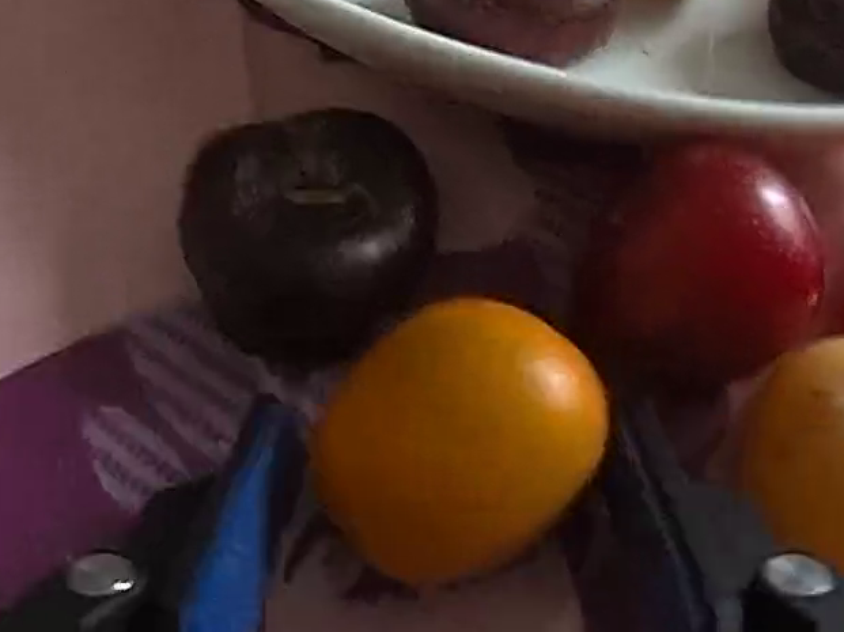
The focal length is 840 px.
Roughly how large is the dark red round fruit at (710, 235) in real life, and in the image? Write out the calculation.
Physical size ≈ 3.8 cm
Opposite edges: (676, 386), (731, 146)
Size in the image = √((731 − 676)² + (386 − 146)²) = 246 px
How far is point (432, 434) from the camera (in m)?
0.101
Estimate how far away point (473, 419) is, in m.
0.101
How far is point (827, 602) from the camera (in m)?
0.070
